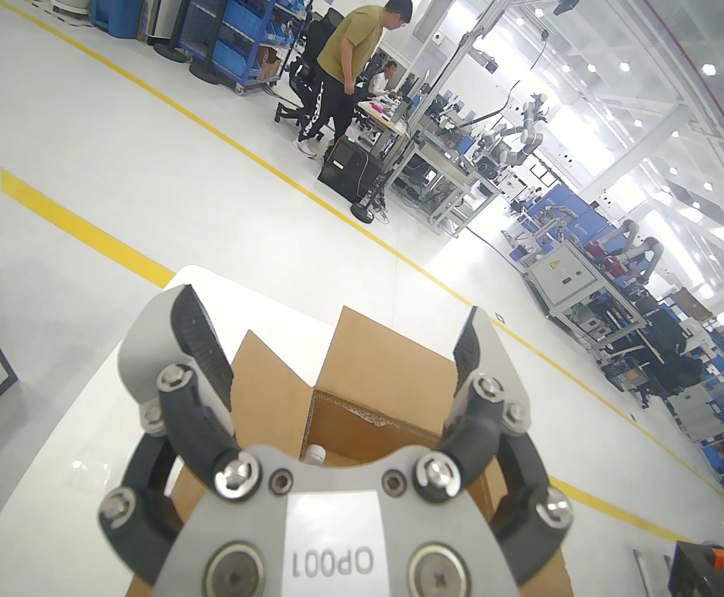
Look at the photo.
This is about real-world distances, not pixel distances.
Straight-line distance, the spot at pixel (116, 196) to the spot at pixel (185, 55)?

Around 2.53 metres

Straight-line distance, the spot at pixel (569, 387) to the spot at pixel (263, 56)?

Around 5.14 metres

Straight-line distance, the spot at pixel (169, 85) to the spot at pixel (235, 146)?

Around 0.92 metres

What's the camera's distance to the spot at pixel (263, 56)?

Around 2.95 metres

